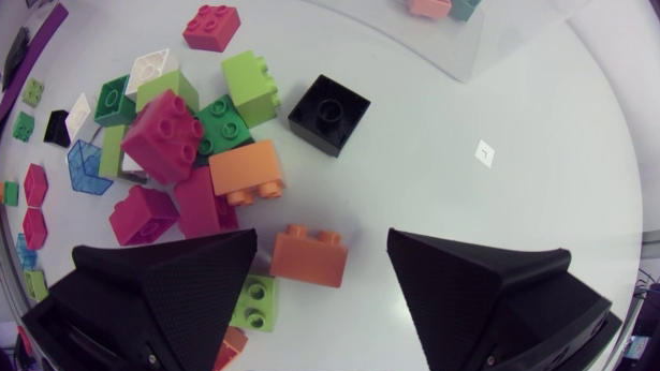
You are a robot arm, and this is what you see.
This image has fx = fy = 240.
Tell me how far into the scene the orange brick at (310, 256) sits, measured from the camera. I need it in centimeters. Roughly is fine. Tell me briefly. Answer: Estimated at 10 cm.
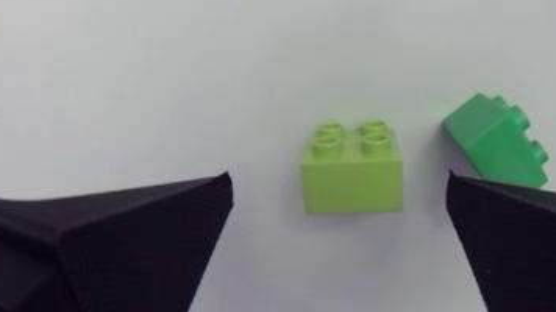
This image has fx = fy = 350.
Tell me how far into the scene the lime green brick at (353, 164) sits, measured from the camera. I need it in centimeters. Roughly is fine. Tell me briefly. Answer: Estimated at 10 cm.
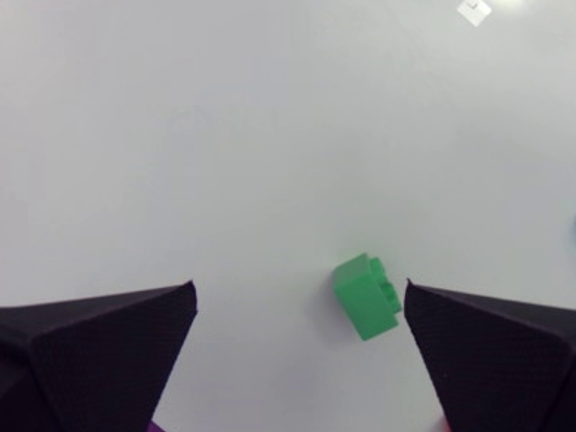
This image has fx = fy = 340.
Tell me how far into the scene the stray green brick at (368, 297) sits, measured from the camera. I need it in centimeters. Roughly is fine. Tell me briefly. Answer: Estimated at 15 cm.
